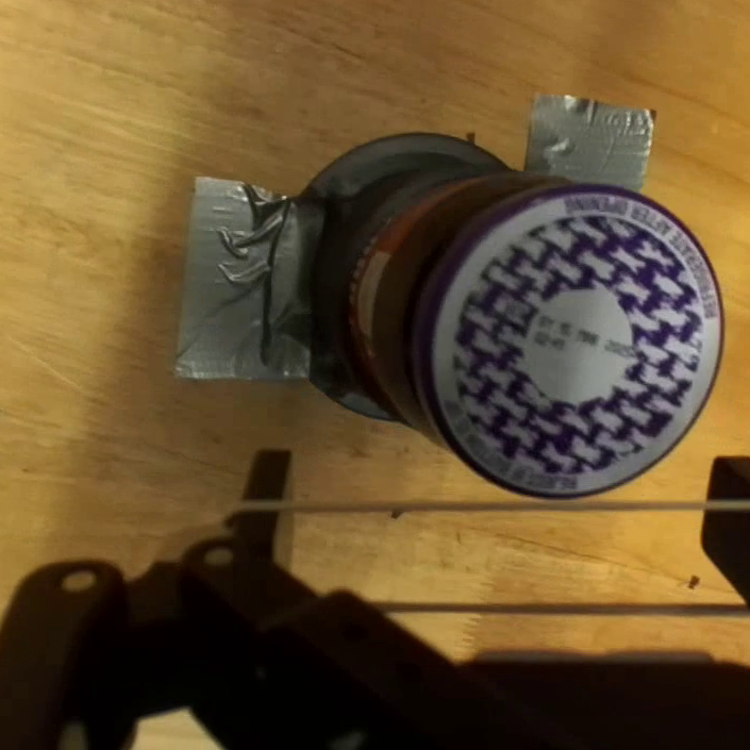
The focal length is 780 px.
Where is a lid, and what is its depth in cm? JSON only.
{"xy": [567, 317], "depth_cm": 15.8}
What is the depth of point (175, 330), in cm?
27.8
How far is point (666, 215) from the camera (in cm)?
15.6
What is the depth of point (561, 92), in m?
0.28
